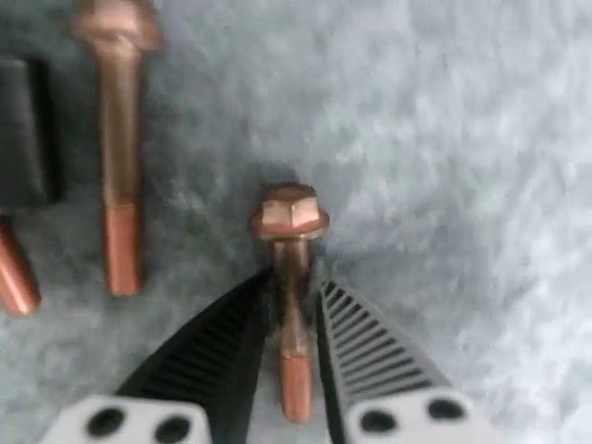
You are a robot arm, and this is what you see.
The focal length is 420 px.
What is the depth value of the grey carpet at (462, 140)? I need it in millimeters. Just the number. 111
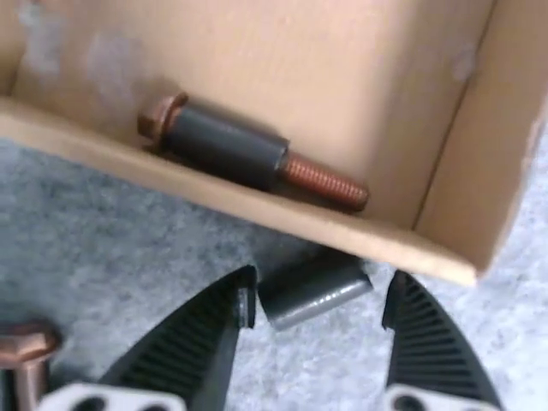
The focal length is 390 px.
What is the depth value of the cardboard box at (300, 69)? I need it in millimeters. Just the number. 132
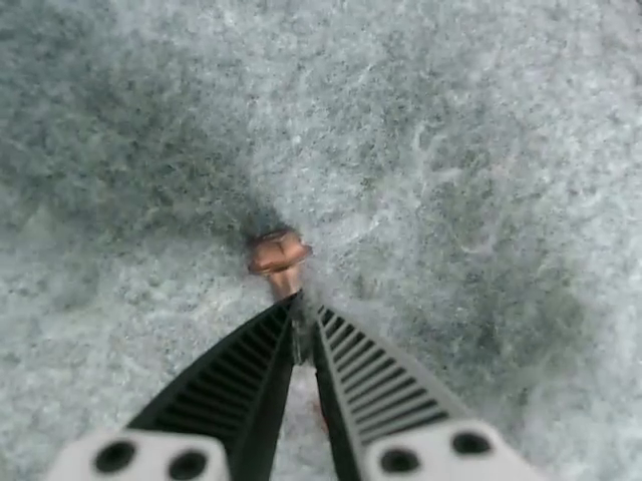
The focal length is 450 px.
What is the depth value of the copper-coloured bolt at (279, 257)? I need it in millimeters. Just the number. 141
